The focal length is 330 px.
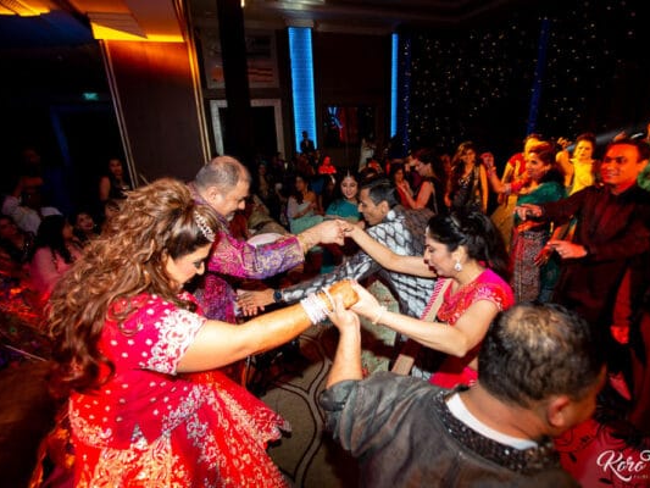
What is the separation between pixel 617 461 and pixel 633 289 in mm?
1583

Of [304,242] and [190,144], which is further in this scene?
[190,144]

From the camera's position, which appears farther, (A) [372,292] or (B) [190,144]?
(B) [190,144]

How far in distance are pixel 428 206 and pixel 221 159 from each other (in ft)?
12.5

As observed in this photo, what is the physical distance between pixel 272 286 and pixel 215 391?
1884 mm

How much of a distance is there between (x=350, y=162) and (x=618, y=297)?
11172 millimetres

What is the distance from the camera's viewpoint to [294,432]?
283 cm

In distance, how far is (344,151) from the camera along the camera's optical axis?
13.6 meters

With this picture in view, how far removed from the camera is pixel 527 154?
423cm

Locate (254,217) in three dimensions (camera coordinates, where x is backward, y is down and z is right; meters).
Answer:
(-5.15, -0.41, -1.09)

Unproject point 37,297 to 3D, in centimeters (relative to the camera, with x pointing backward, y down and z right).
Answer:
(-302, 47, -254)

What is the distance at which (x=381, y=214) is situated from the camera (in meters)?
2.79

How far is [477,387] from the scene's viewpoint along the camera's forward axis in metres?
0.97

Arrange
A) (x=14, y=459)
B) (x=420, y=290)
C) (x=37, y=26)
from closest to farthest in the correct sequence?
1. (x=14, y=459)
2. (x=420, y=290)
3. (x=37, y=26)

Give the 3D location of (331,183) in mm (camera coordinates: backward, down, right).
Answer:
(-6688, -1228, 138)

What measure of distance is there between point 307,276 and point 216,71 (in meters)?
9.16

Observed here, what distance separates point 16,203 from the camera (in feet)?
15.6

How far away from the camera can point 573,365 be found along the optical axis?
82 centimetres

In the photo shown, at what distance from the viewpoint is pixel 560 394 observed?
2.71 feet

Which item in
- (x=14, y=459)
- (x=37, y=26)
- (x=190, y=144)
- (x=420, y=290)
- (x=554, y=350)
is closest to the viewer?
(x=554, y=350)

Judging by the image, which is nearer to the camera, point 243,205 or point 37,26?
point 243,205

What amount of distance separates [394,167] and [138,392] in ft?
21.0

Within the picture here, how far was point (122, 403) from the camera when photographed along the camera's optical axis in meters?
1.38
